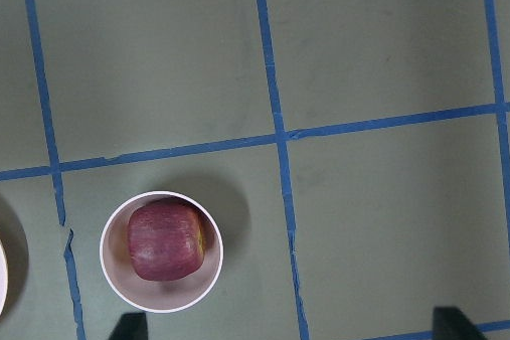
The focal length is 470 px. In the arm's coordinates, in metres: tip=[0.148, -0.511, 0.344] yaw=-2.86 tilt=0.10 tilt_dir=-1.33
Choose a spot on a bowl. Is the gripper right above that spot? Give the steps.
Bowl: at (162, 297)
Going straight down, the gripper lands at: (265, 205)
Gap right in the picture ≈ -0.111 m
Gap up in the picture ≈ -0.092 m
Picture right, in the arm's axes = (cos(yaw), sin(yaw)) = (cos(-2.86), sin(-2.86)) = (-0.961, -0.278)
Picture up, in the arm's axes = (-sin(yaw), cos(yaw)) = (0.278, -0.961)
Move = gap right * picture right + gap up * picture up = -0.111 * (-0.961, -0.278) + (-0.092) * (0.278, -0.961) = (0.081, 0.119) m
Goal = tip + move = (0.148, -0.511) + (0.081, 0.119) = (0.229, -0.392) m
Distance to move = sqrt(0.081^2 + 0.119^2) = 0.144 m
Lined up (within 0.02 m)? 0.144 >= 0.02, so no
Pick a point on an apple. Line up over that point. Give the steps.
Apple: at (166, 240)
Going straight down, the gripper lands at: (265, 205)
Gap right in the picture ≈ -0.100 m
Gap up in the picture ≈ -0.028 m
Picture right, in the arm's axes = (cos(yaw), sin(yaw)) = (cos(-2.86), sin(-2.86)) = (-0.961, -0.278)
Picture up, in the arm's axes = (-sin(yaw), cos(yaw)) = (0.278, -0.961)
Move = gap right * picture right + gap up * picture up = -0.100 * (-0.961, -0.278) + (-0.028) * (0.278, -0.961) = (0.088, 0.055) m
Goal = tip + move = (0.148, -0.511) + (0.088, 0.055) = (0.236, -0.456) m
Distance to move = sqrt(0.088^2 + 0.055^2) = 0.104 m
Lined up already (within 0.02 m)? 0.104 >= 0.02, so no
